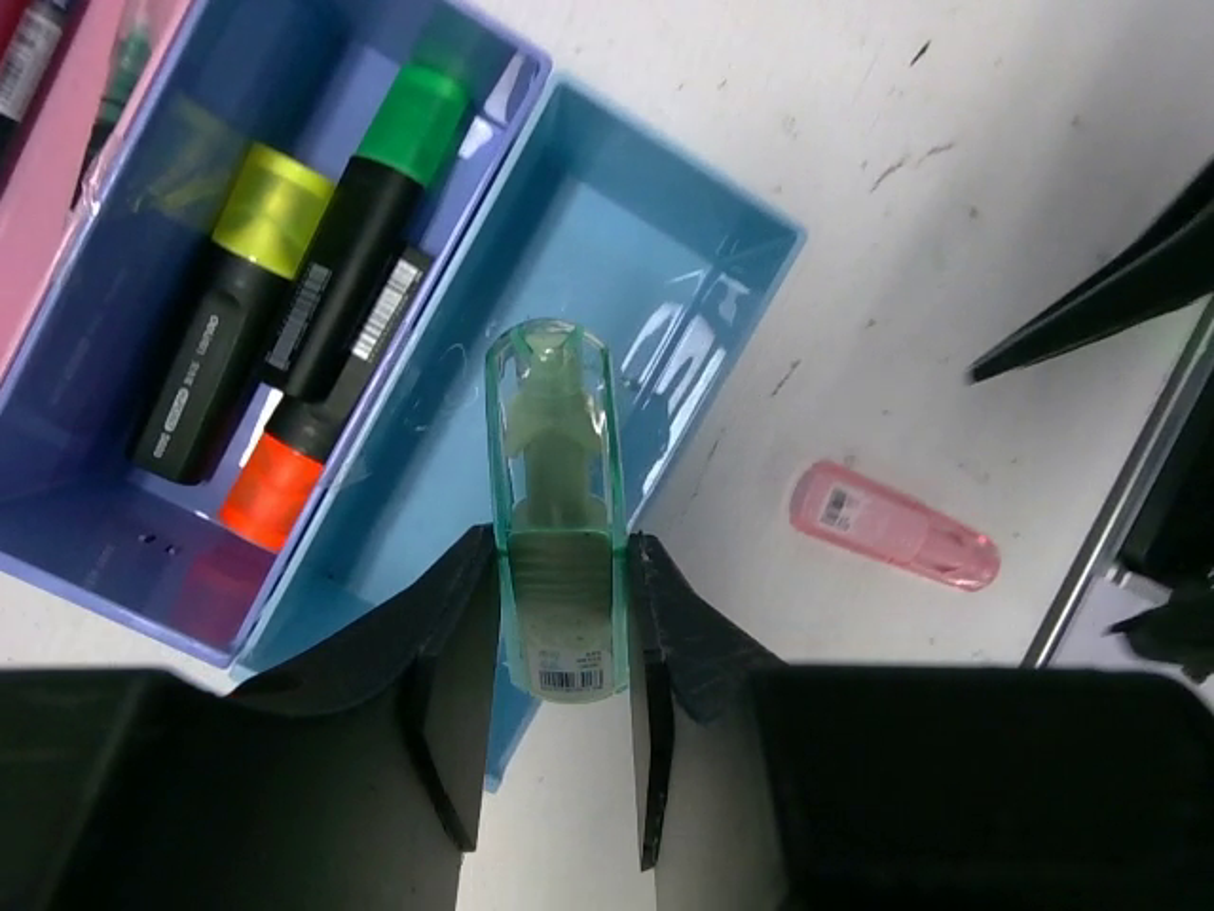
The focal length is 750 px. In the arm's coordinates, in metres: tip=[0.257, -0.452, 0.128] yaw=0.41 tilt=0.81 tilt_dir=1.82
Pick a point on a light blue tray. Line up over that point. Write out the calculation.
Light blue tray: at (731, 236)
Going straight down, the gripper lands at: (566, 546)
Error right in the picture ≈ 0.057 m
Error up in the picture ≈ 0.076 m
Picture right, in the arm's axes = (cos(yaw), sin(yaw)) = (cos(0.41), sin(0.41)) = (0.917, 0.399)
Picture up, in the arm's axes = (-sin(yaw), cos(yaw)) = (-0.399, 0.917)
Move = error right * picture right + error up * picture up = 0.057 * (0.917, 0.399) + 0.076 * (-0.399, 0.917) = (0.022, 0.092) m
New position = tip + move = (0.257, -0.452) + (0.022, 0.092) = (0.279, -0.360) m
Distance to move = sqrt(0.022^2 + 0.092^2) = 0.095 m
Lined up before moving (within 0.02 m)? 0.095 >= 0.02, so no
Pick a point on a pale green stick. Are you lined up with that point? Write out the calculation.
Pale green stick: at (552, 494)
Going straight down, the gripper lands at: (566, 546)
Error right in the picture ≈ -0.004 m
Error up in the picture ≈ 0.013 m
Picture right, in the arm's axes = (cos(yaw), sin(yaw)) = (cos(0.41), sin(0.41)) = (0.917, 0.399)
Picture up, in the arm's axes = (-sin(yaw), cos(yaw)) = (-0.399, 0.917)
Move = error right * picture right + error up * picture up = -0.004 * (0.917, 0.399) + 0.013 * (-0.399, 0.917) = (-0.009, 0.010) m
New position = tip + move = (0.257, -0.452) + (-0.009, 0.010) = (0.248, -0.442) m
Distance to move = sqrt((-0.009)^2 + 0.010^2) = 0.013 m
Lined up (within 0.02 m)? 0.013 < 0.02, so yes
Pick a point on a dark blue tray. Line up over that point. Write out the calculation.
Dark blue tray: at (95, 380)
Going straight down, the gripper lands at: (566, 546)
Error right in the picture ≈ -0.120 m
Error up in the picture ≈ 0.033 m
Picture right, in the arm's axes = (cos(yaw), sin(yaw)) = (cos(0.41), sin(0.41)) = (0.917, 0.399)
Picture up, in the arm's axes = (-sin(yaw), cos(yaw)) = (-0.399, 0.917)
Move = error right * picture right + error up * picture up = -0.120 * (0.917, 0.399) + 0.033 * (-0.399, 0.917) = (-0.123, -0.018) m
New position = tip + move = (0.257, -0.452) + (-0.123, -0.018) = (0.134, -0.470) m
Distance to move = sqrt((-0.123)^2 + (-0.018)^2) = 0.124 m
Lined up before moving (within 0.02 m)? 0.124 >= 0.02, so no
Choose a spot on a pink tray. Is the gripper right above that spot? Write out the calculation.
Pink tray: at (76, 133)
Going straight down, the gripper lands at: (566, 546)
Error right in the picture ≈ -0.136 m
Error up in the picture ≈ 0.108 m
Picture right, in the arm's axes = (cos(yaw), sin(yaw)) = (cos(0.41), sin(0.41)) = (0.917, 0.399)
Picture up, in the arm's axes = (-sin(yaw), cos(yaw)) = (-0.399, 0.917)
Move = error right * picture right + error up * picture up = -0.136 * (0.917, 0.399) + 0.108 * (-0.399, 0.917) = (-0.168, 0.045) m
New position = tip + move = (0.257, -0.452) + (-0.168, 0.045) = (0.089, -0.407) m
Distance to move = sqrt((-0.168)^2 + 0.045^2) = 0.174 m
Lined up (within 0.02 m)? 0.174 >= 0.02, so no
